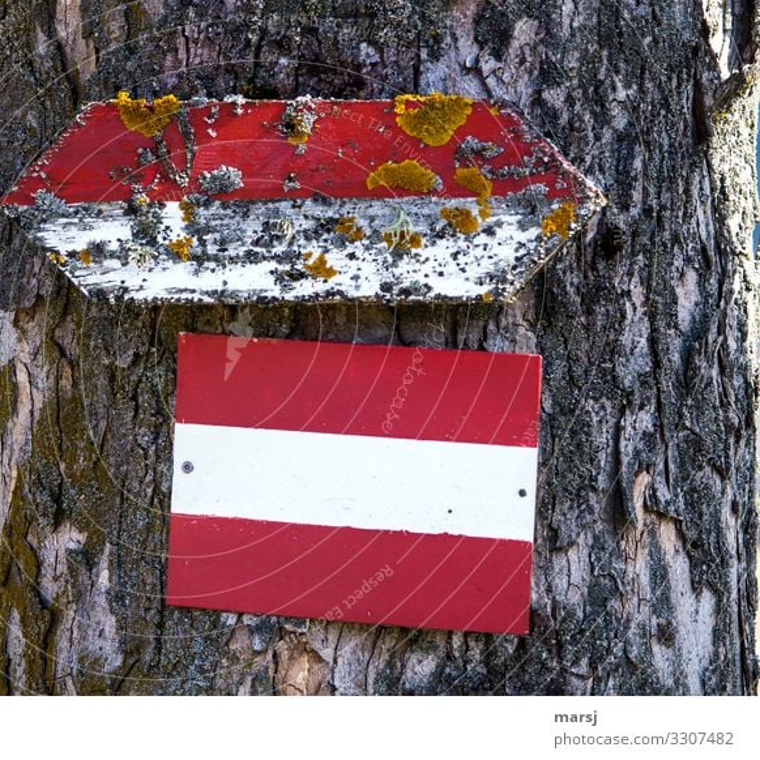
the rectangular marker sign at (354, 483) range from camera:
64.5 cm.
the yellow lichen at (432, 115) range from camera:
61.1 cm.
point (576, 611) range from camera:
64.8 cm.
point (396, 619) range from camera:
64.8 cm.
